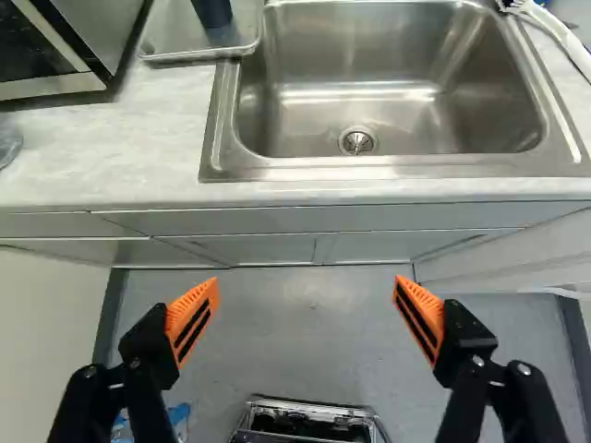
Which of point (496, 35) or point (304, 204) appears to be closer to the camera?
point (304, 204)

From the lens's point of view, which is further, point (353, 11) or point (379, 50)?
point (379, 50)

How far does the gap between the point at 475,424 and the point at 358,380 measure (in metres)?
1.124

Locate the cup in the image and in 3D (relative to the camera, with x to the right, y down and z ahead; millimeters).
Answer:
(213, 12), at (-167, -406, 400)

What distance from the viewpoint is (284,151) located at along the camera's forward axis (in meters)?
0.600

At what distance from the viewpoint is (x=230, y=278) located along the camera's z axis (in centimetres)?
113.8

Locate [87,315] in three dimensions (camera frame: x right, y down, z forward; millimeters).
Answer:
(-959, 374, 958)

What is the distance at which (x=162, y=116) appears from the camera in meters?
0.388

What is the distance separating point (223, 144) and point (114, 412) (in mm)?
353

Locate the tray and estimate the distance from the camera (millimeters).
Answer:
(167, 38), 410 millimeters

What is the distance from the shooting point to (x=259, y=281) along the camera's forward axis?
113.4 centimetres

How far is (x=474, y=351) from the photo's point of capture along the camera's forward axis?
0.356ft

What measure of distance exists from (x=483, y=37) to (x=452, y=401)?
700mm

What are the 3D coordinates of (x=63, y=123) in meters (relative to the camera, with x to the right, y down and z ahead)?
(-0.441, -0.197, 0.390)

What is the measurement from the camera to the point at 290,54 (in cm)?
57.2

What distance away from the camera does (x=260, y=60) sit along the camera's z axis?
1.651 feet

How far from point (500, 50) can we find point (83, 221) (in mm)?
892

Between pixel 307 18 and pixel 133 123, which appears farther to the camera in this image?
pixel 307 18

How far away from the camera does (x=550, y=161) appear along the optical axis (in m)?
0.341

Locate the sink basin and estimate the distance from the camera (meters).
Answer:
(369,75), 0.618 meters
